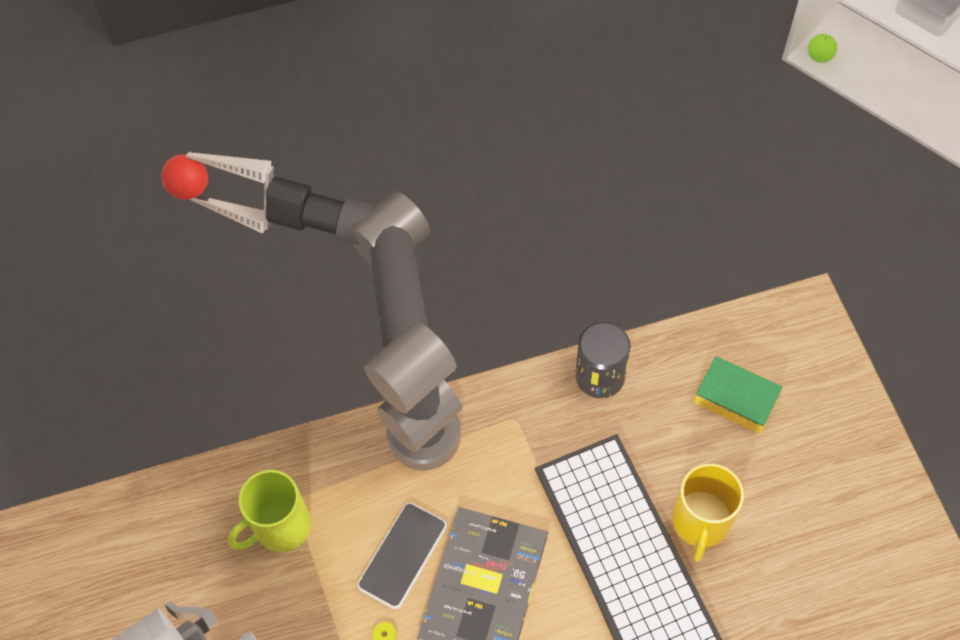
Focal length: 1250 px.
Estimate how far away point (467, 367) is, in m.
2.653
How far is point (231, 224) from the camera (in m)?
2.833
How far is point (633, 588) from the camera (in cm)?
169.0
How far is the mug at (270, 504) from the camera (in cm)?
176.3
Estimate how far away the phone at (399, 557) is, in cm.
171.6
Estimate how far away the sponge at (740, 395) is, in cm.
175.7
